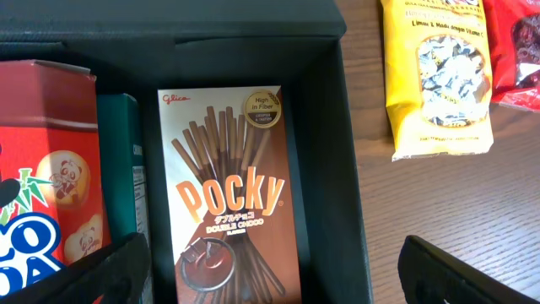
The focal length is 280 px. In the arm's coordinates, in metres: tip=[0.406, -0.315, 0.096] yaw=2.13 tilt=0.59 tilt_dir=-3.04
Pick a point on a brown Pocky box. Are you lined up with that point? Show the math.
Brown Pocky box: pixel (228, 199)
Going straight down, the gripper lands at: (235, 215)
Gap right in the image: about -0.005 m
Gap up in the image: about 0.009 m
Image right, in the arm's axes = (cos(yaw), sin(yaw)) = (cos(2.13), sin(2.13)) = (-0.531, 0.848)
Image up, in the arm's axes = (-sin(yaw), cos(yaw)) = (-0.848, -0.531)
Move = gap right * image right + gap up * image up = -0.005 * (-0.531, 0.848) + 0.009 * (-0.848, -0.531) = (-0.005, -0.009) m
Target = tip + move = (0.406, -0.315) + (-0.005, -0.009) = (0.401, -0.324) m
Length of the move = sqrt((-0.005)^2 + (-0.009)^2) = 0.010 m
Lined up (within 0.02 m)? 0.010 < 0.02, so yes
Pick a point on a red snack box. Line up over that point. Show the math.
Red snack box: pixel (47, 169)
Going straight down, the gripper lands at: (235, 215)
Gap right in the image: about -0.074 m
Gap up in the image: about 0.027 m
Image right, in the arm's axes = (cos(yaw), sin(yaw)) = (cos(2.13), sin(2.13)) = (-0.531, 0.848)
Image up, in the arm's axes = (-sin(yaw), cos(yaw)) = (-0.848, -0.531)
Move = gap right * image right + gap up * image up = -0.074 * (-0.531, 0.848) + 0.027 * (-0.848, -0.531) = (0.016, -0.077) m
Target = tip + move = (0.406, -0.315) + (0.016, -0.077) = (0.422, -0.392) m
Length of the move = sqrt(0.016^2 + (-0.077)^2) = 0.079 m
Lined up before moving (within 0.02 m)? 0.079 >= 0.02, so no
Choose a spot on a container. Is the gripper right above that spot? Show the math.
Container: pixel (325, 127)
Going straight down, the gripper lands at: (235, 215)
Gap right in the image: about 0.044 m
Gap up in the image: about 0.051 m
Image right, in the arm's axes = (cos(yaw), sin(yaw)) = (cos(2.13), sin(2.13)) = (-0.531, 0.848)
Image up, in the arm's axes = (-sin(yaw), cos(yaw)) = (-0.848, -0.531)
Move = gap right * image right + gap up * image up = 0.044 * (-0.531, 0.848) + 0.051 * (-0.848, -0.531) = (-0.067, 0.010) m
Target = tip + move = (0.406, -0.315) + (-0.067, 0.010) = (0.339, -0.305) m
Length of the move = sqrt((-0.067)^2 + 0.010^2) = 0.068 m
Lined up (within 0.02 m)? 0.068 >= 0.02, so no
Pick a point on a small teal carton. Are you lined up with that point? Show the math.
Small teal carton: pixel (118, 169)
Going straight down, the gripper lands at: (235, 215)
Gap right in the image: about -0.062 m
Gap up in the image: about 0.027 m
Image right, in the arm's axes = (cos(yaw), sin(yaw)) = (cos(2.13), sin(2.13)) = (-0.531, 0.848)
Image up, in the arm's axes = (-sin(yaw), cos(yaw)) = (-0.848, -0.531)
Move = gap right * image right + gap up * image up = -0.062 * (-0.531, 0.848) + 0.027 * (-0.848, -0.531) = (0.010, -0.067) m
Target = tip + move = (0.406, -0.315) + (0.010, -0.067) = (0.416, -0.382) m
Length of the move = sqrt(0.010^2 + (-0.067)^2) = 0.068 m
Lined up (within 0.02 m)? 0.068 >= 0.02, so no
